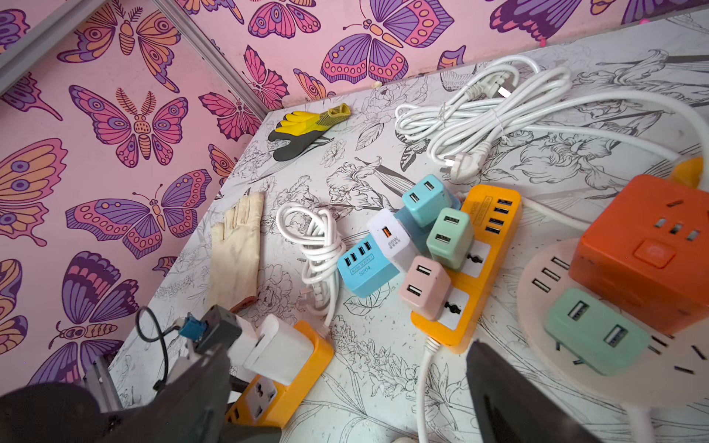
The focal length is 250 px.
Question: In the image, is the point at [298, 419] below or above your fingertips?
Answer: Below.

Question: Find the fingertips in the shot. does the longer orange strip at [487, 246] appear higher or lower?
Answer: Higher.

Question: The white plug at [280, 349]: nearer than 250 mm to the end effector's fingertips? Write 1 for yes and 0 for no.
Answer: 1

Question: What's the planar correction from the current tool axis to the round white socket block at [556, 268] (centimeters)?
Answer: 17.1 cm right, then 3.9 cm down.

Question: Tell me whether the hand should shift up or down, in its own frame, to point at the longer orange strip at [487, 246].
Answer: Down.

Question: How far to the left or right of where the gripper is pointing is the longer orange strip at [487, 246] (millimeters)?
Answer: 131 mm right.

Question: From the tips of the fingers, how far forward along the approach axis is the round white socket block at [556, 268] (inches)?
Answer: ~4.2 in.

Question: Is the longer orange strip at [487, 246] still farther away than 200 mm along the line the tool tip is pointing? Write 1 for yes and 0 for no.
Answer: 0

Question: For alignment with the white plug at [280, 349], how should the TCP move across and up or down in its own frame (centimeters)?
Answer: 6.6 cm left, then 12.0 cm down.

